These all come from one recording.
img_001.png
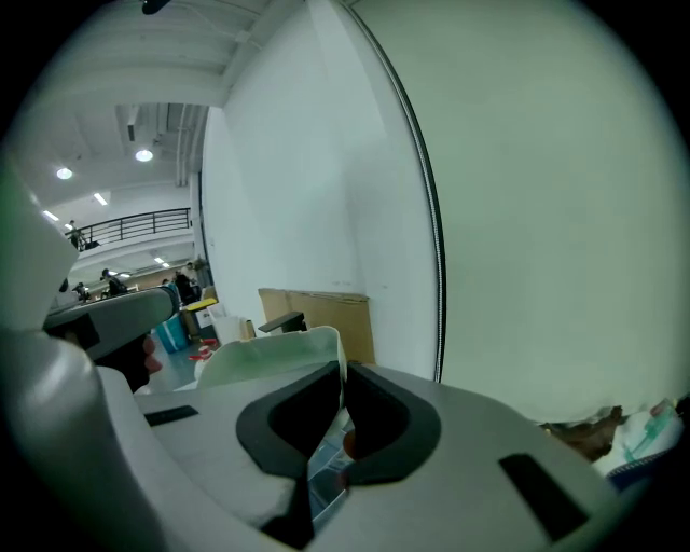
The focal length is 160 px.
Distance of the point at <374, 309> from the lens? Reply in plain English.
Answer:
Its depth is about 0.314 m.
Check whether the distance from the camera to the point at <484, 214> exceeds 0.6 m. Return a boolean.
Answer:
false
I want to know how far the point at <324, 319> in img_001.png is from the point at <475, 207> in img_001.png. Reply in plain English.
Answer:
Around 0.484 m.
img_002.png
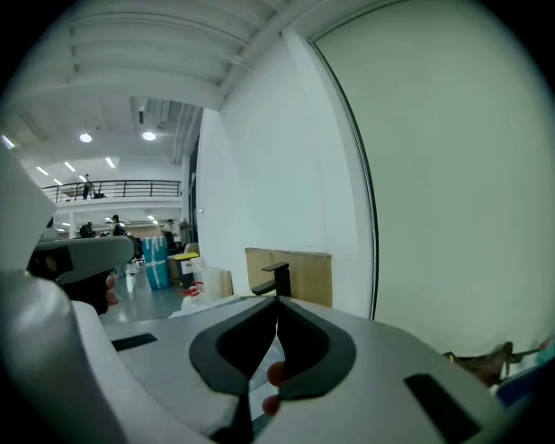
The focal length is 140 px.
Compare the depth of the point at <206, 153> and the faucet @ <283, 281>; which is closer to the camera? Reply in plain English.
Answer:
Closer: the faucet @ <283, 281>
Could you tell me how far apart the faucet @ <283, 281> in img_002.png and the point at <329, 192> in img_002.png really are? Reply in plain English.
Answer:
That's roughly 0.357 m.
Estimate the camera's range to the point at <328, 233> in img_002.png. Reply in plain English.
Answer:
Close to 0.447 m.
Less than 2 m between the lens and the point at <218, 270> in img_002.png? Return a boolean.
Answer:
true
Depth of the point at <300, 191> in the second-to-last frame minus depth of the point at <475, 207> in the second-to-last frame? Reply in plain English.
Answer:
About 0.107 m further away.
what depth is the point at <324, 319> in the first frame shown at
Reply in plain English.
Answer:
About 0.411 m.
